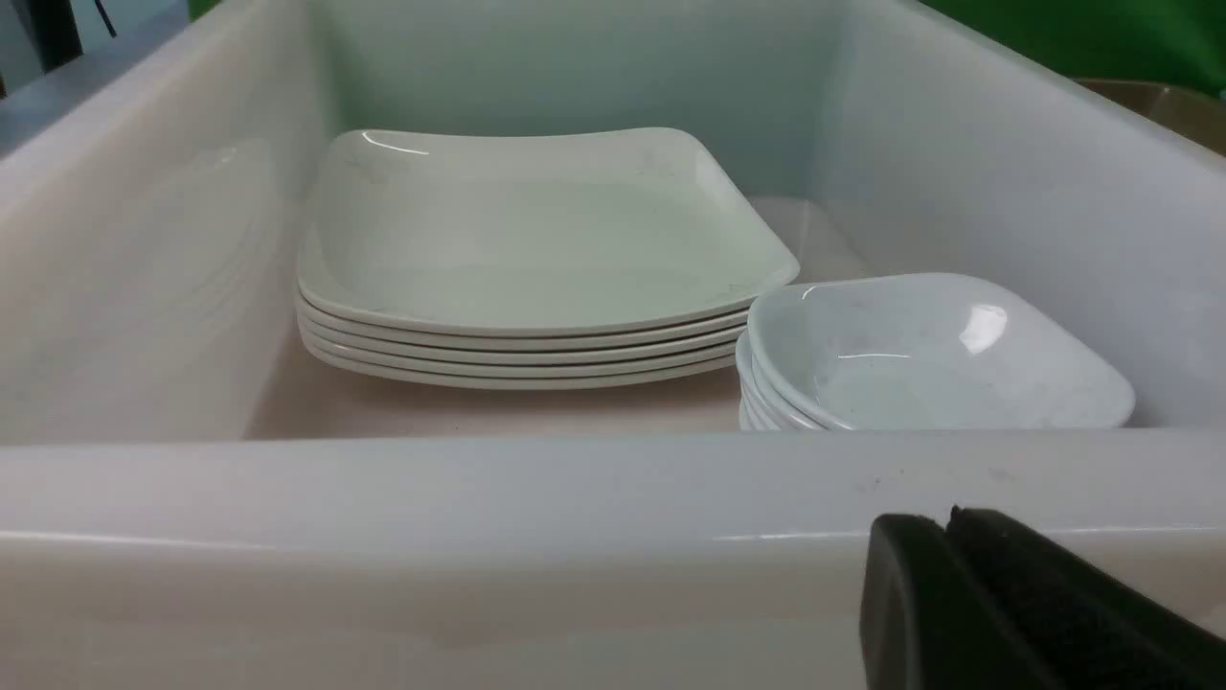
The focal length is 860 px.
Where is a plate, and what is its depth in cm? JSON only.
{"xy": [585, 233], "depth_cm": 46.6}
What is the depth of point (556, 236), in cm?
46.3
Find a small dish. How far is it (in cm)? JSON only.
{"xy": [921, 351], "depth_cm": 34.2}
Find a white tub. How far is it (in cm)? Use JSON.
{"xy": [951, 132], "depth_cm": 42.5}
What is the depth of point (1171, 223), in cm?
29.0
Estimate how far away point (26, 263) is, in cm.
21.5
